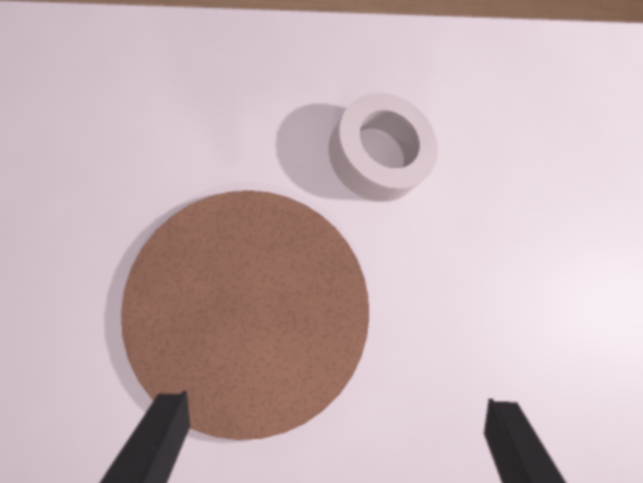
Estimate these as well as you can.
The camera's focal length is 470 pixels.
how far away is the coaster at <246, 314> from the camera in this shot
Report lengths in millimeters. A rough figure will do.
About 200 millimeters.
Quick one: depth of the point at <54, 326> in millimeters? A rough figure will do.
About 183 millimeters.
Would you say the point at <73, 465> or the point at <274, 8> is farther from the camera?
The point at <274, 8>.
